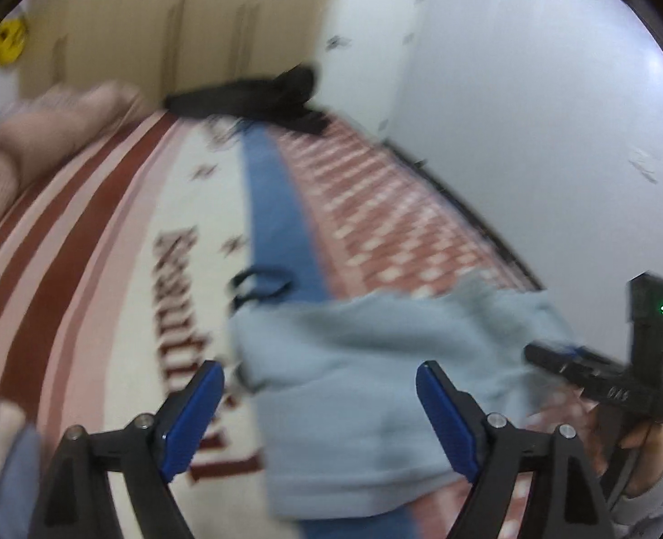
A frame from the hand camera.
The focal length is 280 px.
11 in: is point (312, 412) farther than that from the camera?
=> Nope
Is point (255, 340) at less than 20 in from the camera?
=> Yep
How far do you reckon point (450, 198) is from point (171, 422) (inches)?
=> 86.0 in
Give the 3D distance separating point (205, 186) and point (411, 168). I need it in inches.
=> 88.9 in
